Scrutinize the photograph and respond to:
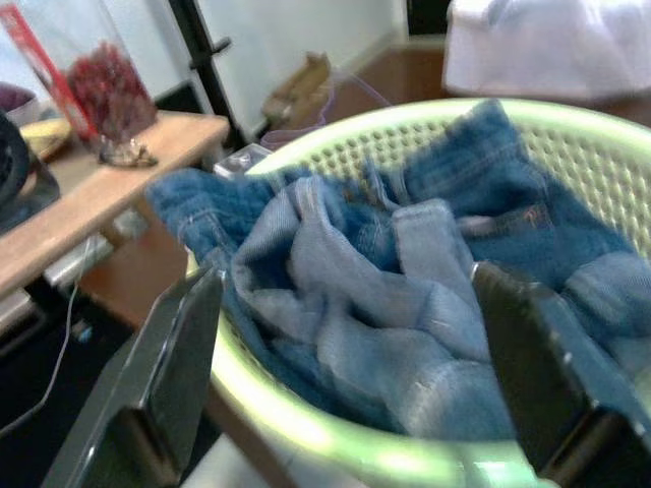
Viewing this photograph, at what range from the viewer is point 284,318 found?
22.5 cm

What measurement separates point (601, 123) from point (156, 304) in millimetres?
325

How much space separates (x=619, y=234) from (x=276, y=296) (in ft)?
0.717

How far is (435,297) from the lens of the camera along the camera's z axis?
212 millimetres

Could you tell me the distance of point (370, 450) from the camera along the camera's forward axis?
0.153 metres

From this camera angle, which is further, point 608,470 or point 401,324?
point 401,324

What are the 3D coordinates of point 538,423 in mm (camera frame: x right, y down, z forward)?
(40, 34, 77)

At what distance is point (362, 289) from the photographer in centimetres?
21.7

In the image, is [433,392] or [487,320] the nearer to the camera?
[487,320]

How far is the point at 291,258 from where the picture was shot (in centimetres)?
23.6

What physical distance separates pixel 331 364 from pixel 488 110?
0.244 metres

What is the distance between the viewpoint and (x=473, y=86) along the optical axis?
23.09 inches

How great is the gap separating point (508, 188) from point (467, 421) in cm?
21.2

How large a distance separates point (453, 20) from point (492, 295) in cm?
54.9

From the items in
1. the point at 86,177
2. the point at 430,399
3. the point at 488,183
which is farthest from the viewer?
the point at 86,177

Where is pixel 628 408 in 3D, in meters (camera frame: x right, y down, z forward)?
(0.045, 0.025, 0.062)

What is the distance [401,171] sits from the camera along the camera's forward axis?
1.209 ft

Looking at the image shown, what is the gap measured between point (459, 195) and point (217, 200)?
0.634 ft

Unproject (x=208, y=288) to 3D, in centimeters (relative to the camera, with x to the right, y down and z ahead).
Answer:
(-2.8, 1.1, 9.6)

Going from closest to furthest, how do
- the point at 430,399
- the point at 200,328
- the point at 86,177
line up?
the point at 200,328
the point at 430,399
the point at 86,177

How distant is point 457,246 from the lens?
23.7cm

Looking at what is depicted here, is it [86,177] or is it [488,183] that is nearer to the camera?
[488,183]

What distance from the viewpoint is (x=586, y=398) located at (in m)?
0.064
